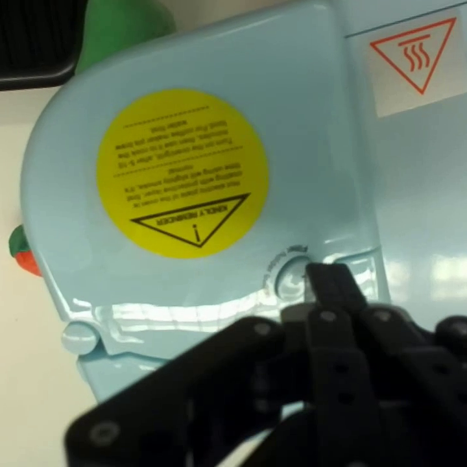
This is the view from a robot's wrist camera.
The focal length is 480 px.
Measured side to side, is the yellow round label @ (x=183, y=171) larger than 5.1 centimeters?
Yes.
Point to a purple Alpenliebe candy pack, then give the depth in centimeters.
No purple Alpenliebe candy pack in view.
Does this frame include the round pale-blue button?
Yes.
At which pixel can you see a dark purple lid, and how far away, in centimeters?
Dark purple lid not visible.
